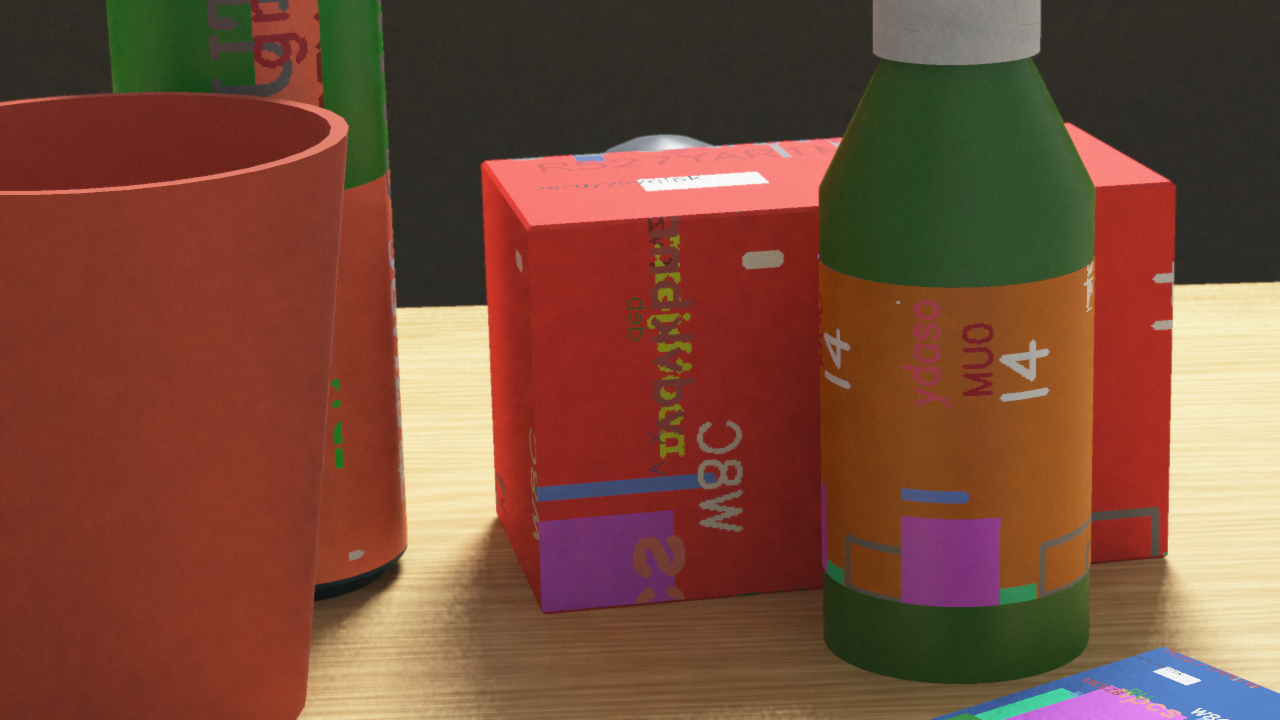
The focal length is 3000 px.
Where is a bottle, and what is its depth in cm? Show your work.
Pixel: (956, 357)
Endpoints: (820, 342), (1093, 342)
Size in the image = 1093 - 820 = 273 px
True size ≈ 4.9 cm
Depth = focal length * true size / size in the image = 3000 * 4.9 / 273 = 53.8 cm
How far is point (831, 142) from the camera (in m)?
0.635
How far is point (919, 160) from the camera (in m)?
0.527
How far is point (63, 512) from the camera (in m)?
0.498
